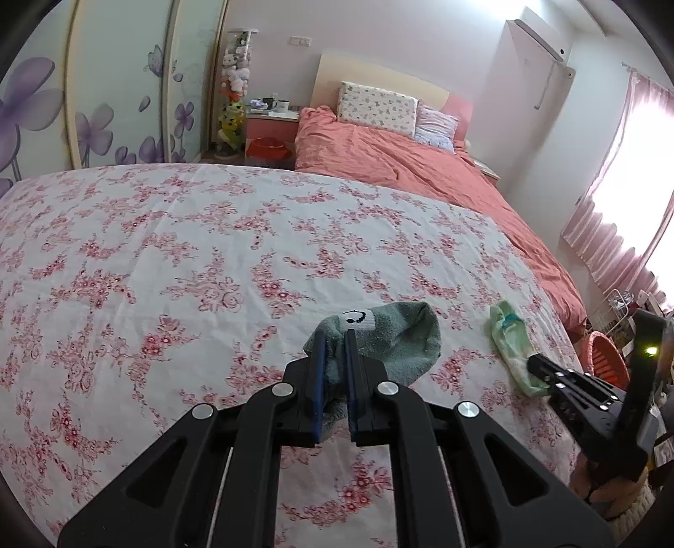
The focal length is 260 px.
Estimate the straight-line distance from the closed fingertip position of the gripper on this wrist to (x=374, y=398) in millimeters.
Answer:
59

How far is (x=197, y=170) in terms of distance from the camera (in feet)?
1.08

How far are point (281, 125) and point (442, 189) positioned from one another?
1.27 metres

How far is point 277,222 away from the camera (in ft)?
0.92

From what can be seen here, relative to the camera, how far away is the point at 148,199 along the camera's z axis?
25.9 cm

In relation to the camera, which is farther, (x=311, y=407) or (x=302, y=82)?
(x=302, y=82)

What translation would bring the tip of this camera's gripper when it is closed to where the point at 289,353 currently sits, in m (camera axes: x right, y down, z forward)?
(-0.033, 0.022, 0.048)

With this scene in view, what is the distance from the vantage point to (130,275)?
0.597ft

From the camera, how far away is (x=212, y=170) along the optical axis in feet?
1.11

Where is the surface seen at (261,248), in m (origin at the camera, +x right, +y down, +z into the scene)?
(-0.072, -0.026, 0.247)

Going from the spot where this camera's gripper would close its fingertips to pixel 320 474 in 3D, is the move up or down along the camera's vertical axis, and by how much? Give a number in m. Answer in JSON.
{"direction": "down", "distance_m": 0.086}

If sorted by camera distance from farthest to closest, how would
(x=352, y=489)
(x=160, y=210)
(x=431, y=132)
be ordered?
(x=431, y=132)
(x=160, y=210)
(x=352, y=489)

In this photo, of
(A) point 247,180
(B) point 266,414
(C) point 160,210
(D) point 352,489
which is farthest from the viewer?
(A) point 247,180

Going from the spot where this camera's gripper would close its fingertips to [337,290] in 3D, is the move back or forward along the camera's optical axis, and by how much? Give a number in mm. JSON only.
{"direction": "forward", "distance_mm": 102}

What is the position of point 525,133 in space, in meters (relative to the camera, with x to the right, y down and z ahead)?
(2.229, -1.659, 2.095)

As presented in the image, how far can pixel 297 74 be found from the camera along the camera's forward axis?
1.69 m

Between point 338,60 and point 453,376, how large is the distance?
229.6 centimetres

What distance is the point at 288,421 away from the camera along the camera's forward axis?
65mm

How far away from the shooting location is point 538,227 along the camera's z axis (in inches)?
89.75

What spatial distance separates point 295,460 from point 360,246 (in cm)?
21.9

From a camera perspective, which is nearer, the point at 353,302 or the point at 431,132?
the point at 353,302

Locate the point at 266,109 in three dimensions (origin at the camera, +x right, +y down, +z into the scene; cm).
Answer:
(-54.8, -130.0, 170.0)

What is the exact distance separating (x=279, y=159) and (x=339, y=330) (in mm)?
1899

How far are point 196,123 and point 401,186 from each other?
5.609 feet

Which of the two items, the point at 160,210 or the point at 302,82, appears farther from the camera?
the point at 302,82

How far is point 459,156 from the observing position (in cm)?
193.6

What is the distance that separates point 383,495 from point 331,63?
2.37 metres
